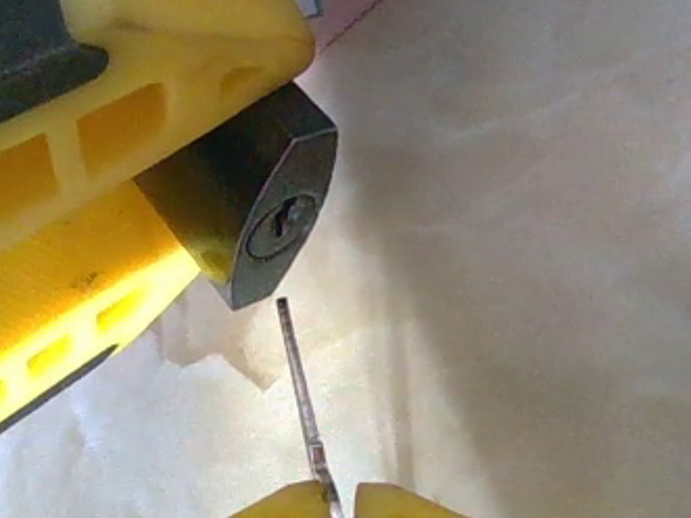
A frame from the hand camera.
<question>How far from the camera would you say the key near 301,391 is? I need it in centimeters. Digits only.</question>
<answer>12.8</answer>
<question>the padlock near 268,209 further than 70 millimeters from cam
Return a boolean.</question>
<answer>True</answer>
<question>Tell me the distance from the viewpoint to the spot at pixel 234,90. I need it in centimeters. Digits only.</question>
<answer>9.0</answer>
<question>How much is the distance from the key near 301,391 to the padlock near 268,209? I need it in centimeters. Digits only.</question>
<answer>3.8</answer>
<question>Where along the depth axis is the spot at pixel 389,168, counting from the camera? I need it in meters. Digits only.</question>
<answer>0.127</answer>
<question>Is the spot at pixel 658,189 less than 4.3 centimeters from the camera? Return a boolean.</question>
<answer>False</answer>
